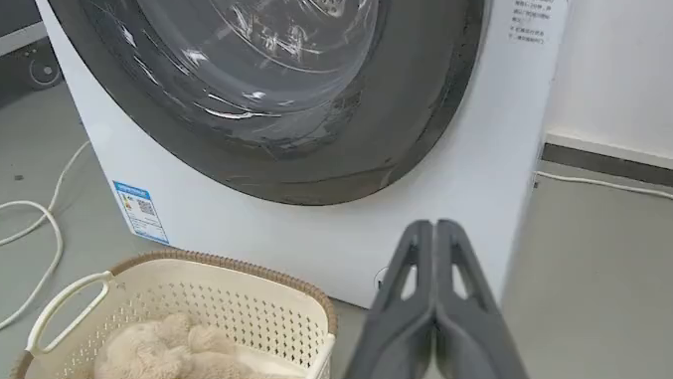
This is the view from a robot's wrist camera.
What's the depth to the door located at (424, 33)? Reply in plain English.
About 0.387m from the camera.
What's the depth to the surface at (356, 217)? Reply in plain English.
About 0.599m from the camera.
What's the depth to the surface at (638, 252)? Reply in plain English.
About 0.788m from the camera.
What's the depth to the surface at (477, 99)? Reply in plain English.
About 0.436m from the camera.
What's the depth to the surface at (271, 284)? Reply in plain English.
About 0.608m from the camera.
